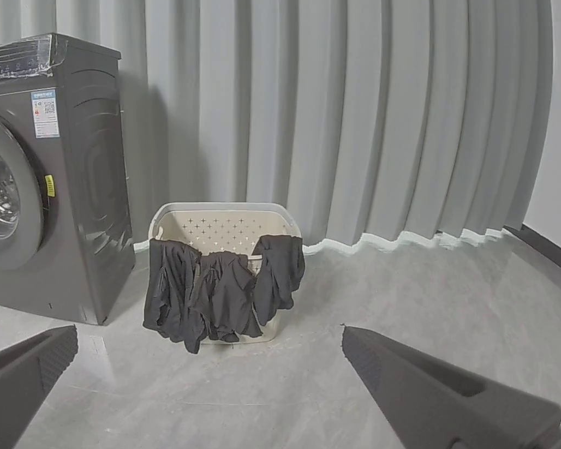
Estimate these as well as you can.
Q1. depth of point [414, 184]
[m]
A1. around 1.356 m

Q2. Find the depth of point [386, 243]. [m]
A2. around 1.440 m

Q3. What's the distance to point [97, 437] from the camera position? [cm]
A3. around 47.0 cm

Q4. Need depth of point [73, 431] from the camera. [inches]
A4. around 18.1 in

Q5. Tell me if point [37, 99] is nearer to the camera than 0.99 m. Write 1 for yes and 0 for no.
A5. 1

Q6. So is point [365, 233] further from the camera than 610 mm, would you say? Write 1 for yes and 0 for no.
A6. 1

